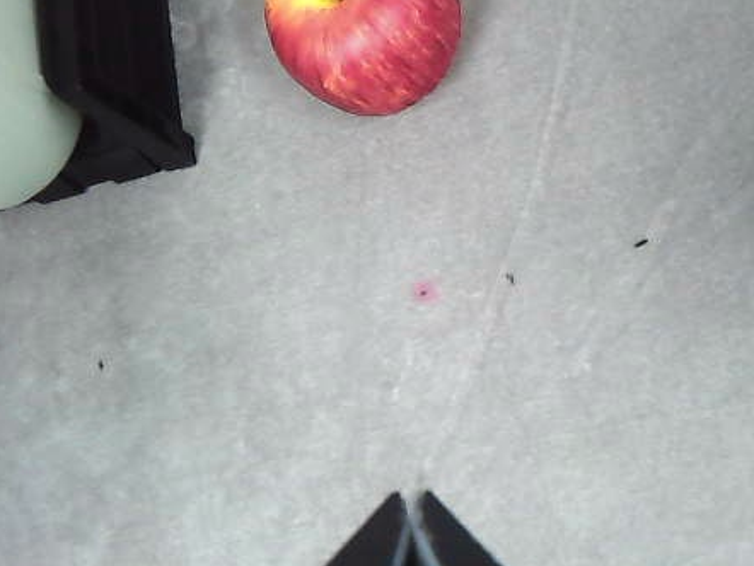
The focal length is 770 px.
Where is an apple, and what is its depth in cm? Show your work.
Location: (364, 28)
Opposite edges: (270, 34), (459, 34)
Span in pixels = 459 - 270 = 189 px
Physical span ≈ 7.1 cm
Depth = focal length × physical span / span in pixels = 770 × 7.1 / 189 = 28.9 cm
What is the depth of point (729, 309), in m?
0.289
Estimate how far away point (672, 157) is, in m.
0.299
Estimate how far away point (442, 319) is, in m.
0.319
